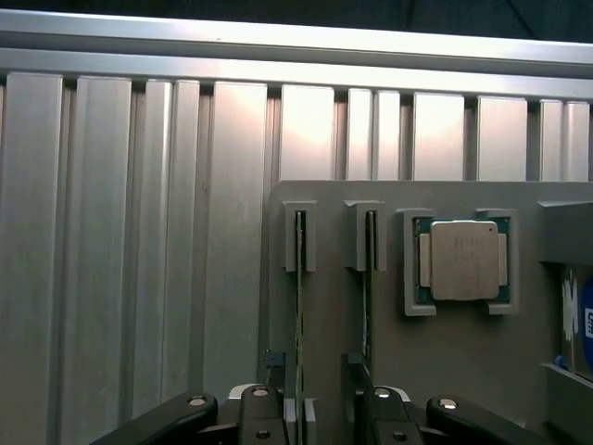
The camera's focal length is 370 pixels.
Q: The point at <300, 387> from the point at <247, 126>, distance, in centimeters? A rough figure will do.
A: approx. 15 cm
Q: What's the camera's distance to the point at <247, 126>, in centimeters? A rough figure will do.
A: approx. 22 cm
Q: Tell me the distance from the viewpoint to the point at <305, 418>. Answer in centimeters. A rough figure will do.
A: approx. 19 cm
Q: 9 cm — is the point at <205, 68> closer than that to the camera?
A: no
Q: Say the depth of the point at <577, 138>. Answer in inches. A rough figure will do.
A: approx. 9 in
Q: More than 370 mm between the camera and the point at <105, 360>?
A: no
